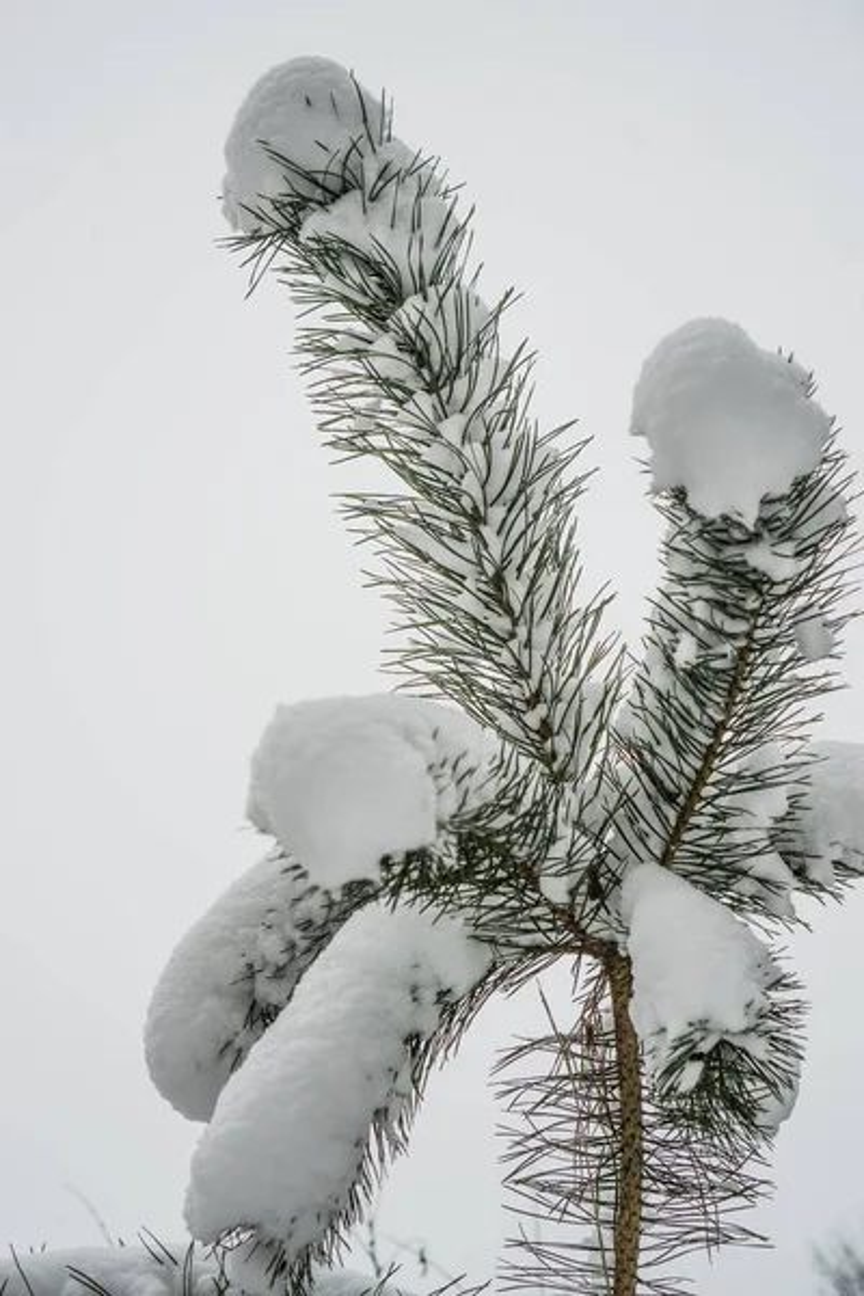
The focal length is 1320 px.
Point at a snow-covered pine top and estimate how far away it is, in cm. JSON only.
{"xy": [426, 409], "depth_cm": 70.1}
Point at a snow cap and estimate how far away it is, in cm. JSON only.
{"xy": [363, 780], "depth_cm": 54.4}
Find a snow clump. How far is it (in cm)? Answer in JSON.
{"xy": [329, 1076], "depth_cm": 67.4}
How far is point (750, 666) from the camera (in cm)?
65.1
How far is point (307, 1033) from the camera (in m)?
0.691
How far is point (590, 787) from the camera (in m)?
0.711
